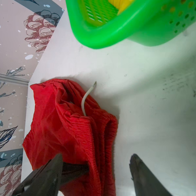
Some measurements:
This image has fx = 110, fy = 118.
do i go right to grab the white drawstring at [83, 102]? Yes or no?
no
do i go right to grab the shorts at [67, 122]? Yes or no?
no
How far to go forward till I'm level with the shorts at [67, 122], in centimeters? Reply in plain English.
For the fingertips to be even with the shorts at [67, 122], the arm must advance 7.5 cm.
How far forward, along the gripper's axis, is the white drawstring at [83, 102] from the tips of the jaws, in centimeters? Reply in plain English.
The remaining forward travel before the fingers are even with the white drawstring at [83, 102] is 11.1 cm.
